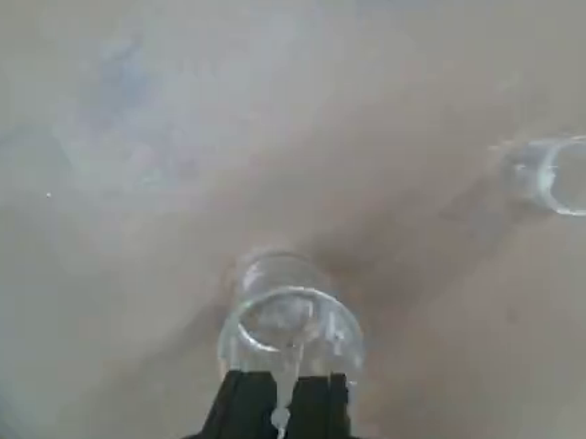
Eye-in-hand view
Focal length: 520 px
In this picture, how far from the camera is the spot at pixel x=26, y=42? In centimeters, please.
33.4cm

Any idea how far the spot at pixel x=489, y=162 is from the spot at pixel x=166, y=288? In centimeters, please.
24.7cm

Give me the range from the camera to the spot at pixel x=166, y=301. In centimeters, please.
36.5cm

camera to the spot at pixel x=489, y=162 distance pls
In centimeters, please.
37.1cm

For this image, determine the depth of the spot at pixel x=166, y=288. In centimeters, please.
36.4cm

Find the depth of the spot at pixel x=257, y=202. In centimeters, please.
36.1cm

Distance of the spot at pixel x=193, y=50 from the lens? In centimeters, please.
34.4cm

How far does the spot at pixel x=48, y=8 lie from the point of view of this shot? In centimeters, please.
33.3cm

